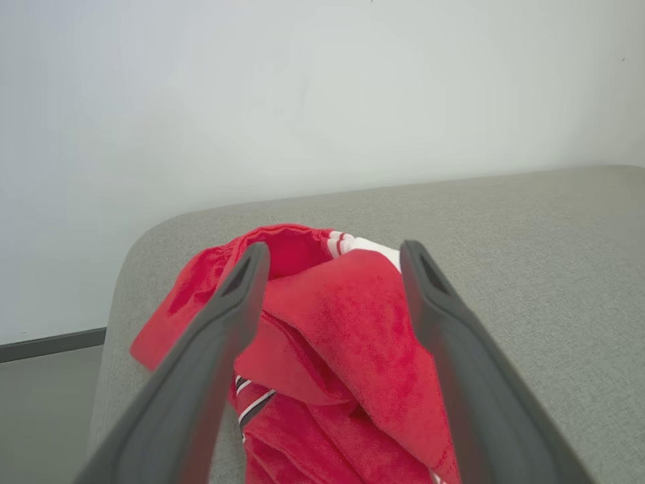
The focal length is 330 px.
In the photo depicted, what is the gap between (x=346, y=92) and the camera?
44.0 cm

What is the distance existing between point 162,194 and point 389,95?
35.6 centimetres

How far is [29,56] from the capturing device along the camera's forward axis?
333mm

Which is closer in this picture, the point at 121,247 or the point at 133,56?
the point at 133,56

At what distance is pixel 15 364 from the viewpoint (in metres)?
0.574

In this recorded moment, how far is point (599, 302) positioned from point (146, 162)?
0.578 metres

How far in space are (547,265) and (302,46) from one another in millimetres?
388

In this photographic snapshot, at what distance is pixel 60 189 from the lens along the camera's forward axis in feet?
1.461

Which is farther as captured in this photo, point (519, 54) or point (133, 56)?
point (519, 54)

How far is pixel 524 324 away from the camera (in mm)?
333

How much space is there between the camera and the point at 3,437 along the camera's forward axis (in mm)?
482

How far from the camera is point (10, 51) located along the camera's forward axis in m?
0.325

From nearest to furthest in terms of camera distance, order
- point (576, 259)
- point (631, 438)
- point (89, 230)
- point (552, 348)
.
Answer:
1. point (631, 438)
2. point (552, 348)
3. point (576, 259)
4. point (89, 230)

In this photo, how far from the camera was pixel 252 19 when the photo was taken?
358 millimetres

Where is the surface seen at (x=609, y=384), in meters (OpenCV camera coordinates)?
(0.258, 0.128, 0.295)

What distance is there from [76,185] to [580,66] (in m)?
0.754

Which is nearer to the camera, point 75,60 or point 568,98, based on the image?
point 75,60

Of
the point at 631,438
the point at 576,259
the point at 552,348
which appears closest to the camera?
the point at 631,438

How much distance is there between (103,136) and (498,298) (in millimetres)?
506

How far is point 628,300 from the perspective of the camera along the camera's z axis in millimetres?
367

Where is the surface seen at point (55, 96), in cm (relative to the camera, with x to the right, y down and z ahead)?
(-30.8, -16.8, 36.5)

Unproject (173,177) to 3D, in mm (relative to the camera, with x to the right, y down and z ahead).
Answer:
(-215, -93, 473)

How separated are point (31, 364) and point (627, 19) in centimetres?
112.1
